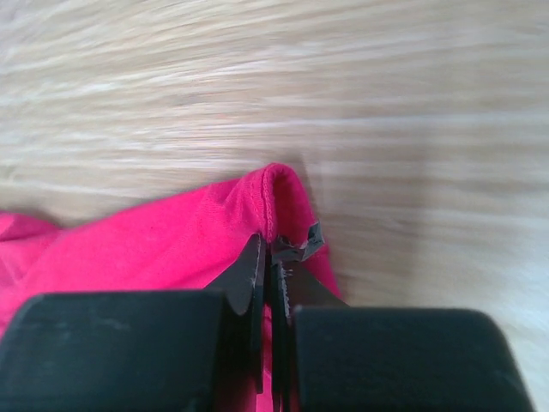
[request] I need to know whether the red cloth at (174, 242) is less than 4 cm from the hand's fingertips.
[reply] no
